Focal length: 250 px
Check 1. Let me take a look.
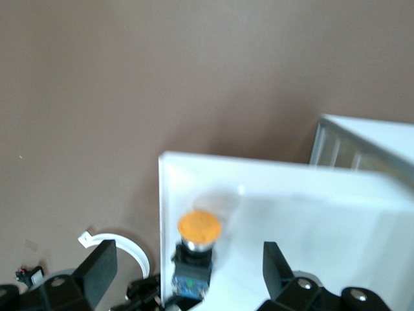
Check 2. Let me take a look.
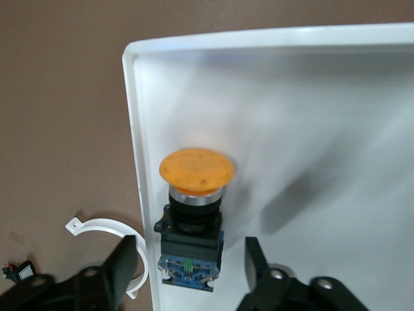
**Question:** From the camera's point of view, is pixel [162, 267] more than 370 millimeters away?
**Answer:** no

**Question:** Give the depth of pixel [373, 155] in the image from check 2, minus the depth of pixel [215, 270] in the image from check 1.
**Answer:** -143 millimeters

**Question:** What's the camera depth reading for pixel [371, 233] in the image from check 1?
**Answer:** 215 millimeters

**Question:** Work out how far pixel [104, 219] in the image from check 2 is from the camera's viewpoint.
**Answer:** 447 millimeters

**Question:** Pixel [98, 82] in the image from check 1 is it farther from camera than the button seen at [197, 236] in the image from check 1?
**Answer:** yes

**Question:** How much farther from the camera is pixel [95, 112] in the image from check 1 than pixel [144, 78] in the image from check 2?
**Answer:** 306 millimeters

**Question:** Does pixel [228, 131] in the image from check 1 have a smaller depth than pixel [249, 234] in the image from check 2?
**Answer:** no

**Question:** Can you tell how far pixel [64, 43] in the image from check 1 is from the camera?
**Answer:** 406 millimeters

